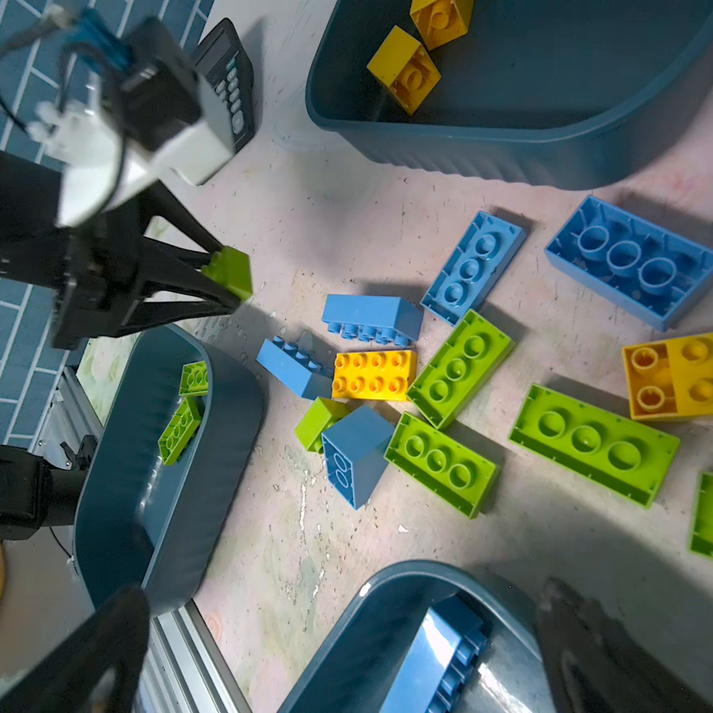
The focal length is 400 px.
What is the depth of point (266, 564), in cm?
32.4
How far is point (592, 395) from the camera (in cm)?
20.4
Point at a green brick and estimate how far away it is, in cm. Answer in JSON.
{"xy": [617, 451], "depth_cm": 18.5}
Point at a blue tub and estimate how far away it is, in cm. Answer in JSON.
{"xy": [153, 508], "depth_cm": 44.4}
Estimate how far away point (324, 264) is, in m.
0.349
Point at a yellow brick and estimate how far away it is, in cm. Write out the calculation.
Location: (371, 375)
Edges: (374, 352), (374, 399)
Span in pixels = 399 - 352 = 47 px
Real span: about 3.1 cm
Distance from the camera = focal length * real span / span in pixels = 400 * 3.1 / 47 = 26.4 cm
